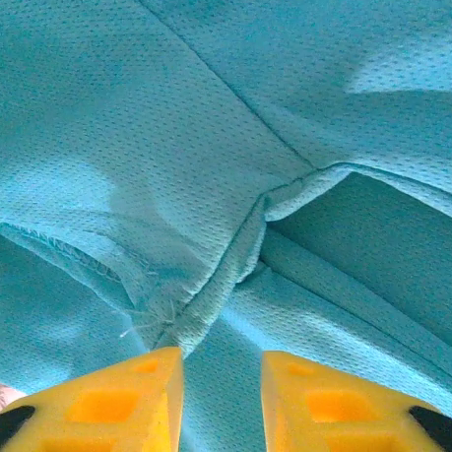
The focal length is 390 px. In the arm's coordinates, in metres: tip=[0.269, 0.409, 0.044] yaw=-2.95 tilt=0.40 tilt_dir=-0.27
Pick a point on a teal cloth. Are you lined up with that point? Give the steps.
Teal cloth: at (120, 142)
Going straight down, the gripper lands at: (244, 332)
Gap right in the picture ≈ -0.030 m
Gap up in the picture ≈ 0.053 m
Picture right, in the arm's axes = (cos(yaw), sin(yaw)) = (cos(-2.95), sin(-2.95)) = (-0.982, -0.190)
Picture up, in the arm's axes = (-sin(yaw), cos(yaw)) = (0.190, -0.982)
Move = gap right × picture right + gap up × picture up = -0.030 × (-0.982, -0.190) + 0.053 × (0.190, -0.982) = (0.040, -0.046) m
New position = tip + move = (0.269, 0.409) + (0.040, -0.046) = (0.309, 0.363) m
Distance to move = √(0.040² + (-0.046)²) = 0.061 m
Lined up (within 0.02 m)? 0.061 ≥ 0.02, so no
